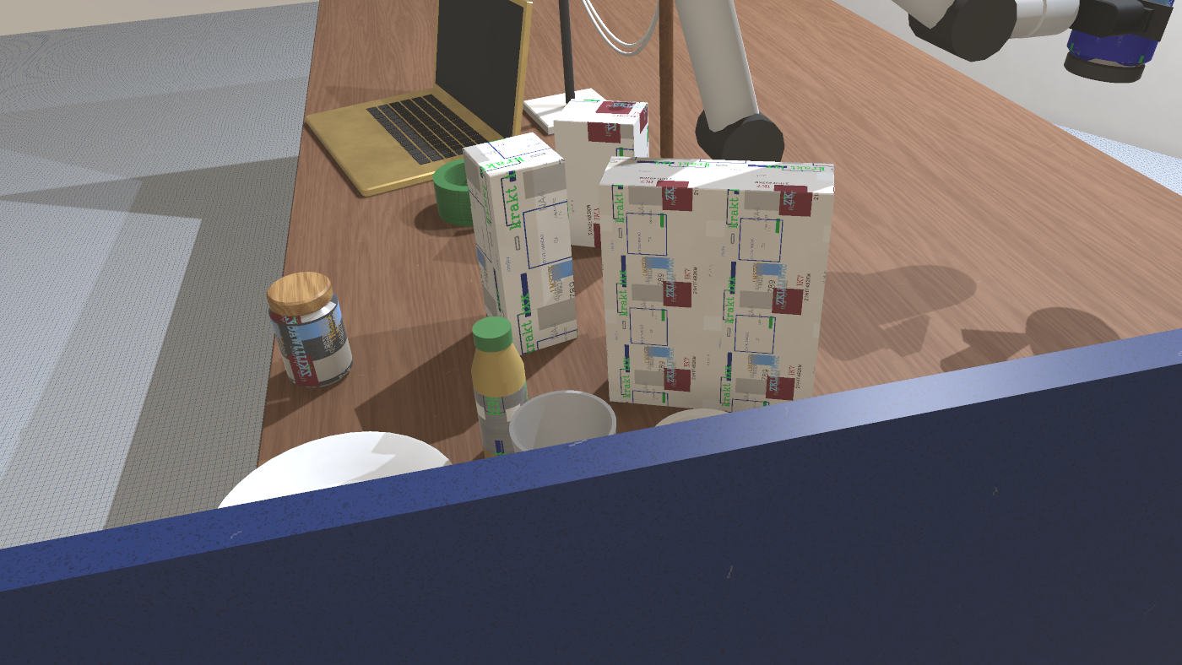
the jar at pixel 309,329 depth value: 0.804 m
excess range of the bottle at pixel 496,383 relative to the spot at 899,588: 0.299 m
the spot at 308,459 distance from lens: 0.740 m
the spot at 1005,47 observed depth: 2.998 m
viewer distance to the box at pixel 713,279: 0.711 m
